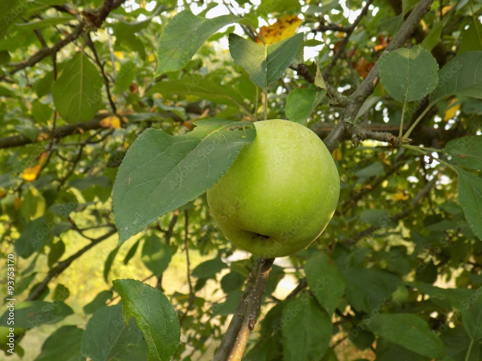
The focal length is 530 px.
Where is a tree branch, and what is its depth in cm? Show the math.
Location: (65, 265)
Edges: (25, 300), (114, 228)
Apparent size = sqrt((114 - 25)^2 + (300 - 228)^2) = 114 px
True size: about 11.6 cm
Depth = focal length * true size / apparent size = 530 * 11.6 / 114 = 53.9 cm
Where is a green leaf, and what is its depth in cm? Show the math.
Location: (173, 170)
Edges: (113, 211), (247, 122)
Apparent size = sqrt((247 - 113)^2 + (211 - 122)^2) = 161 px
True size: about 7.1 cm
Depth = focal length * true size / apparent size = 530 * 7.1 / 161 = 23.4 cm
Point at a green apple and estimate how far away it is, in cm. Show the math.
Location: (276, 191)
Edges: (242, 249), (312, 132)
Apparent size = sqrt((312 - 242)^2 + (249 - 132)^2) = 136 px
True size: about 7.0 cm
Depth = focal length * true size / apparent size = 530 * 7.0 / 136 = 27.3 cm
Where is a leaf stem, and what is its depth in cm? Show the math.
Location: (418, 120)
Edges: (403, 137), (435, 102)
Apparent size = sqrt((435 - 403)^2 + (137 - 102)^2) = 47 px
True size: about 2.8 cm
Depth = focal length * true size / apparent size = 530 * 2.8 / 47 = 31.6 cm
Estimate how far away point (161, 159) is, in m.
0.239
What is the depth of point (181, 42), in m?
0.286
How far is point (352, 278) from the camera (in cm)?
45.9
